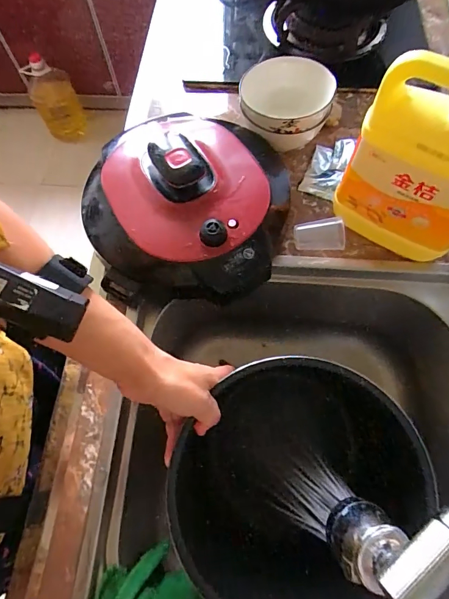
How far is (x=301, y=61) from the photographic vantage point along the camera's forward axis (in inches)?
19.79

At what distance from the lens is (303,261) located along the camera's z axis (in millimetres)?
484

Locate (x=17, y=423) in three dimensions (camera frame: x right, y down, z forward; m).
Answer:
(-0.194, 0.114, 0.364)

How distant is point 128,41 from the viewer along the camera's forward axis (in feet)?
4.312

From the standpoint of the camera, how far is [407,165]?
36.7 cm

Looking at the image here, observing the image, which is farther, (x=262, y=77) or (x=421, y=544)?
(x=262, y=77)

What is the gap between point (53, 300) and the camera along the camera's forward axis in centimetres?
25.3

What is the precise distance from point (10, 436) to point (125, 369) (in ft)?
0.425

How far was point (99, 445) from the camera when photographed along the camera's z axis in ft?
1.362

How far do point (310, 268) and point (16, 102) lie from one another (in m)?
1.647

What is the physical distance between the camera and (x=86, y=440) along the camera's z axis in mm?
419

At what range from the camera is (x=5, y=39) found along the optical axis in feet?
4.256

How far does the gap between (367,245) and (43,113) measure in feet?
5.287

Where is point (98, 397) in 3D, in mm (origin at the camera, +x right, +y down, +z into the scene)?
(-140, 106, 432)

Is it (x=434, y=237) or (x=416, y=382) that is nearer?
(x=434, y=237)

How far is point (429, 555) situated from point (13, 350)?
14.71 inches

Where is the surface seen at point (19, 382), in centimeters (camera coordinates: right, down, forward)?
(-20.1, 8.0, 37.8)

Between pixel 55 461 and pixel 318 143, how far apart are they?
0.548 meters

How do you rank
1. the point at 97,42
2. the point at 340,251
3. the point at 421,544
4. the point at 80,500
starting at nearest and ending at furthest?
the point at 421,544
the point at 80,500
the point at 340,251
the point at 97,42

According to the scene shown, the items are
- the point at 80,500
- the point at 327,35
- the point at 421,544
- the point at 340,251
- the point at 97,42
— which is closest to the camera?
the point at 421,544

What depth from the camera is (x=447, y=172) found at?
1.156ft

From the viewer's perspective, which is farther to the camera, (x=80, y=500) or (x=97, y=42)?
(x=97, y=42)

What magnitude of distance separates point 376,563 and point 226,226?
0.313 meters
